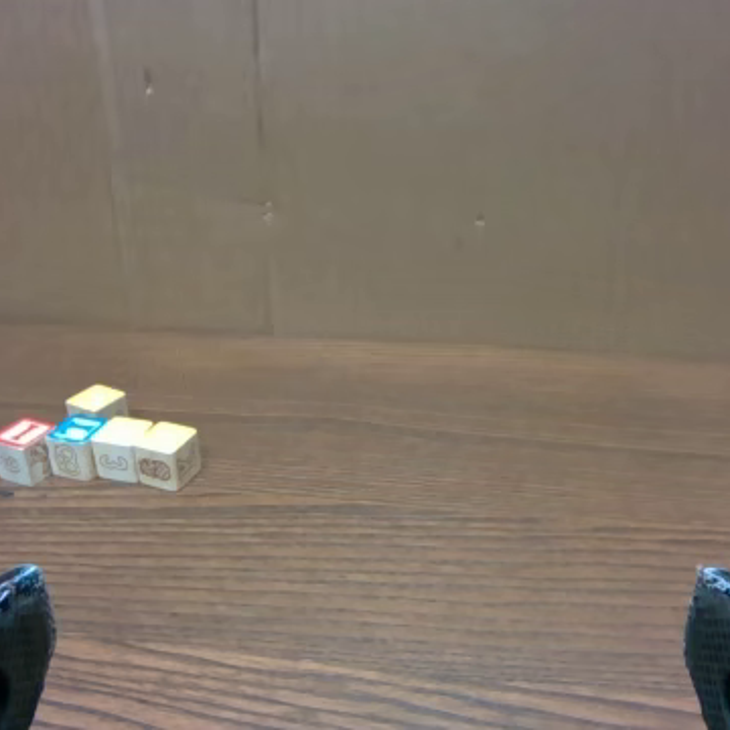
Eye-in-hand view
Operator: distance gripper fingertips→the whitish block near (21, 459)?
Robot: 39.0 centimetres
